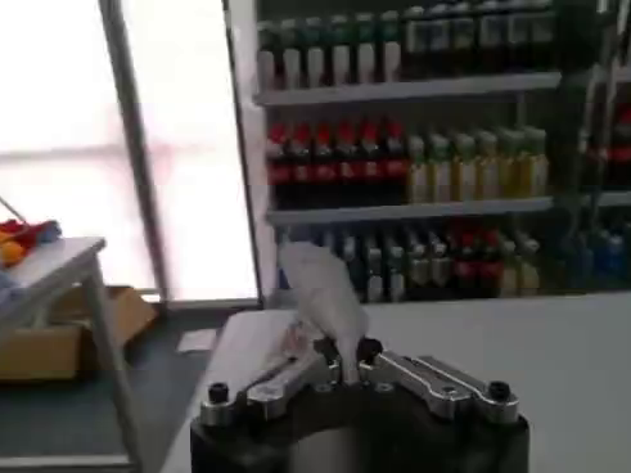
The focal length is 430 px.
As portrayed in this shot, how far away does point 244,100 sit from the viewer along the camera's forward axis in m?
1.213

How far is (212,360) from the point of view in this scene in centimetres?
50.1

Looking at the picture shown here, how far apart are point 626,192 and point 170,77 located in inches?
70.34

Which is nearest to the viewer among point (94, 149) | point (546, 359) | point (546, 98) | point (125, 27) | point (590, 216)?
point (546, 359)

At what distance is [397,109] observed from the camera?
1.533m

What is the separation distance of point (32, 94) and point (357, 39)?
1.603m

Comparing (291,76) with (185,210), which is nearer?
(291,76)

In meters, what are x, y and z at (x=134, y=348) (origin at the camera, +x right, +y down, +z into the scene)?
(-0.847, 0.527, 1.979)

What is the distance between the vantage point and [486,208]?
1.286 m

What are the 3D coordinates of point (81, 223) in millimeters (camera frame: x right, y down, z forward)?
(-1174, -67, 2134)

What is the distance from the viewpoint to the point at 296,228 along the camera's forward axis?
5.296ft

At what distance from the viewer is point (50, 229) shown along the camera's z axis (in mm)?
1045

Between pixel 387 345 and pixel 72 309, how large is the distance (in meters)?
2.063

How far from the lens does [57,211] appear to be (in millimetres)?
2127

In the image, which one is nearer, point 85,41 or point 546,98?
point 546,98

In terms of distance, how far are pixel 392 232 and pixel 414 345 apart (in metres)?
1.059

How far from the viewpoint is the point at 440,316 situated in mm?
557
